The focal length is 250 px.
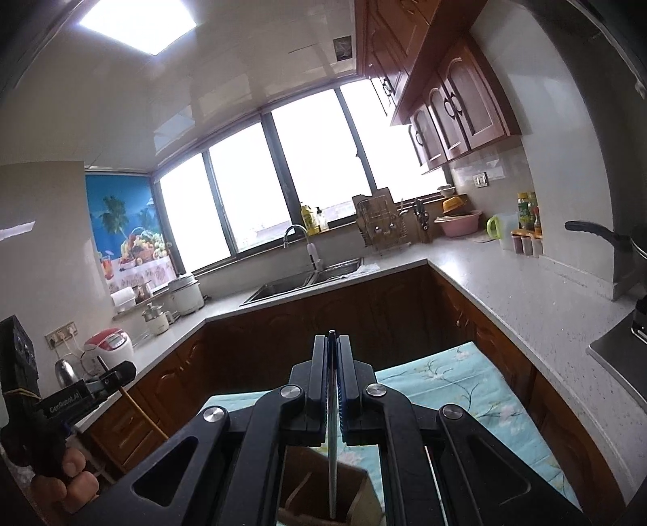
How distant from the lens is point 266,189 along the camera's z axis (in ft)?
5.897

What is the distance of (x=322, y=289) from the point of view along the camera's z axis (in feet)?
4.039

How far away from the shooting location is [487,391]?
0.350 meters

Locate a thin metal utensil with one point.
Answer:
(332,445)

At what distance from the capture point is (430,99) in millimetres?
886

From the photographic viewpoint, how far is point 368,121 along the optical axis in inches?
62.61

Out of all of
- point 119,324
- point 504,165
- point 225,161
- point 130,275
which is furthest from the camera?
point 225,161

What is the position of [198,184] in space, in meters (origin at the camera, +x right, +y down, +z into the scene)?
(-1.122, -0.798, 1.833)

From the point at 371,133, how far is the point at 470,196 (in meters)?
0.849

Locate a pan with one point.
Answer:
(599, 230)

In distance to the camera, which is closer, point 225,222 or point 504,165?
point 504,165

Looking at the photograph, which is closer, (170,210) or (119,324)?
(119,324)

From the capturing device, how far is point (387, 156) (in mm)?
1638

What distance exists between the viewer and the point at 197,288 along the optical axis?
171.5 centimetres

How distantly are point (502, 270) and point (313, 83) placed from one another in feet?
5.880

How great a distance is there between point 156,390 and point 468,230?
1855mm

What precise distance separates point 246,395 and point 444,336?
93.3 centimetres

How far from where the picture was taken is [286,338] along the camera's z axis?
1.314 metres

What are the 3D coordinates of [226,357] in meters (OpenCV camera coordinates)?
(-0.637, 0.505, 1.406)
